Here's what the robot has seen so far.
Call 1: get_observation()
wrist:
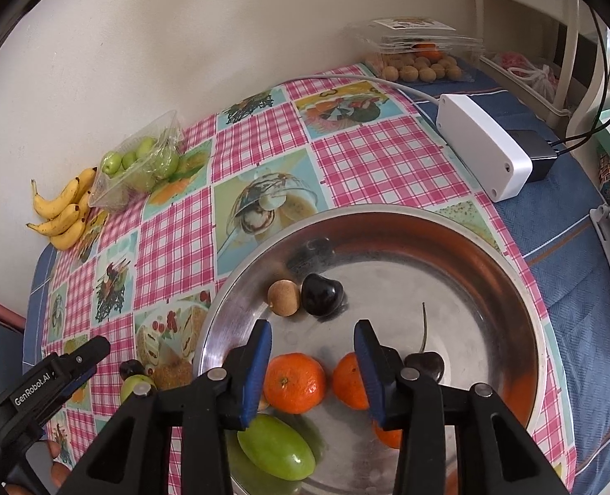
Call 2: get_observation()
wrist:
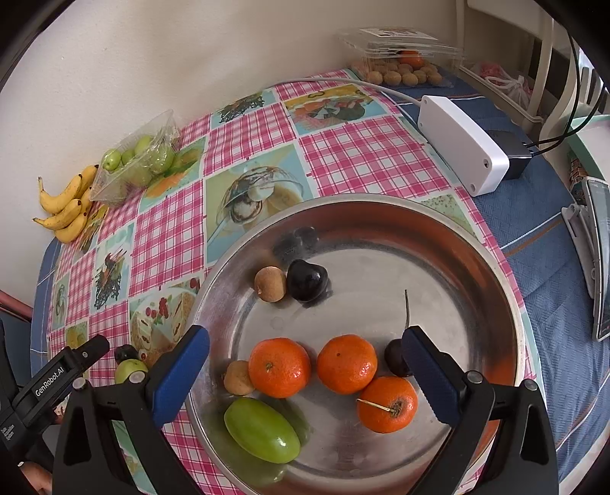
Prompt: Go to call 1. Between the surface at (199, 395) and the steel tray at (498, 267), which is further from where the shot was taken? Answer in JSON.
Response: {"estimate": "steel tray at (498, 267)"}

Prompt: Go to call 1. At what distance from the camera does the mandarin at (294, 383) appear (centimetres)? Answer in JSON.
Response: {"estimate_cm": 13.1}

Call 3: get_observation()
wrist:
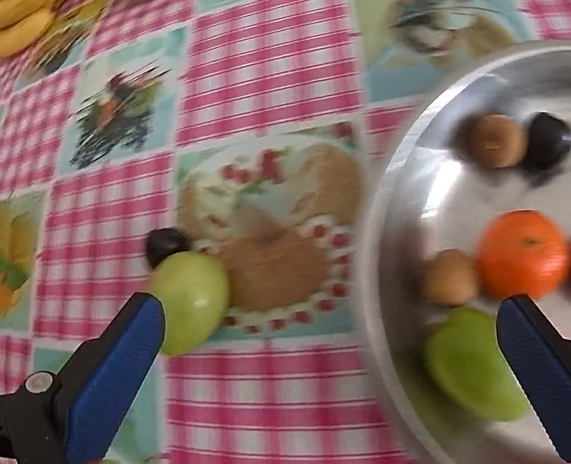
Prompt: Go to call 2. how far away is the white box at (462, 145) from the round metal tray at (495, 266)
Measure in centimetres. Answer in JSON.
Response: {"estimate_cm": 11.9}

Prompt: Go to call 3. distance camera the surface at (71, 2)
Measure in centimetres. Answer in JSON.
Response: {"estimate_cm": 40.2}

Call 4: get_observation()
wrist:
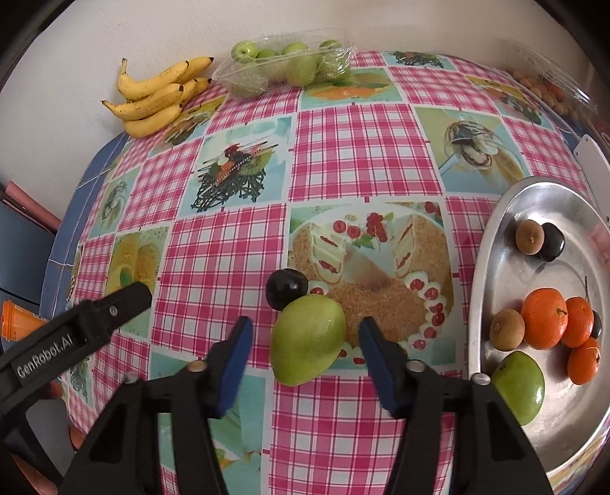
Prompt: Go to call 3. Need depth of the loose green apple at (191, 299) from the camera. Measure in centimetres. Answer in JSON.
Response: {"estimate_cm": 18.3}

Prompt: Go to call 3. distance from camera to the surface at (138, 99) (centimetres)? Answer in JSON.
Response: {"estimate_cm": 28.5}

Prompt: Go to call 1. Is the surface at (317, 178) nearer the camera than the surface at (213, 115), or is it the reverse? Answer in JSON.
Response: {"estimate": "surface at (317, 178)"}

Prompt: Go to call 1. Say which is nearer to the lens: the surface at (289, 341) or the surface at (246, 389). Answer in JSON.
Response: {"estimate": "surface at (246, 389)"}

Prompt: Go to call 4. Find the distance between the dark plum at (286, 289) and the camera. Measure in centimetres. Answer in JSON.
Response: {"estimate_cm": 13.5}

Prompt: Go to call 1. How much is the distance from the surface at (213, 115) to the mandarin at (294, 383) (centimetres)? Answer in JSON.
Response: {"estimate_cm": 42.6}

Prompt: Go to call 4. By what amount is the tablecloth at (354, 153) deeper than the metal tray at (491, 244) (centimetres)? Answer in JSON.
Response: {"estimate_cm": 8.2}

